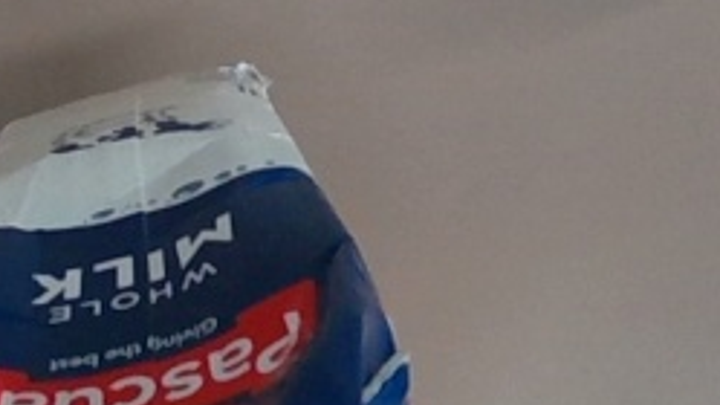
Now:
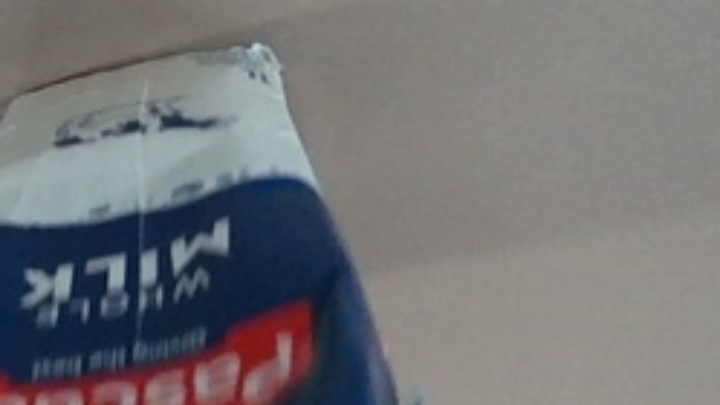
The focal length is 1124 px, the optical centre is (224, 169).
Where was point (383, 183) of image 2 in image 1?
[579, 108]
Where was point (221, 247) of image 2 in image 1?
moved
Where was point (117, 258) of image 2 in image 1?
moved
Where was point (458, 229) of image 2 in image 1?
[630, 134]
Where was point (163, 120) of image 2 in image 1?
moved
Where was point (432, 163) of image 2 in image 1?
[612, 92]
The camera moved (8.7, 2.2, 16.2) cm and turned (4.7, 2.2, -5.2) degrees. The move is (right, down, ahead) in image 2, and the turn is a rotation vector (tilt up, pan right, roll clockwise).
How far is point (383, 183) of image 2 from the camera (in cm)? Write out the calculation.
Same point in image 1: (579, 108)
Lens distortion: small
With the camera's turn undone = (579, 108) rotated by (-4.7, -2.2, 5.2) degrees = (532, 230)
Shift in x = 532 - 383 = 149 px
Pixels from centre = 532 - 224 = 308 px
Depth = (focal length × move right - pixels from centre × move ahead) / shift = (1124 × 8.7 - 308 × 16.2) / 149 = (9778.8 - 4989.6) / 149 = 4789.2 / 149 = 32.1 cm
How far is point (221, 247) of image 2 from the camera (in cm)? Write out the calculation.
Same point in image 1: it moved, so can't triangulate
Estimated depth ≈ 19.8 cm
